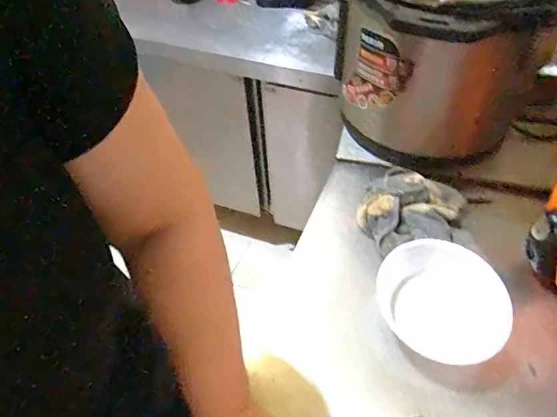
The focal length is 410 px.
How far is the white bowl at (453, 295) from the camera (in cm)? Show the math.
Edge pixels: (376, 302), (512, 303)
Physical size: about 17.5 cm
Size in pixels = sqrt((512 - 376)^2 + (303 - 302)^2) = 136 px
Depth = focal length * physical size / size in pixels = 410 * 17.5 / 136 = 52.8 cm
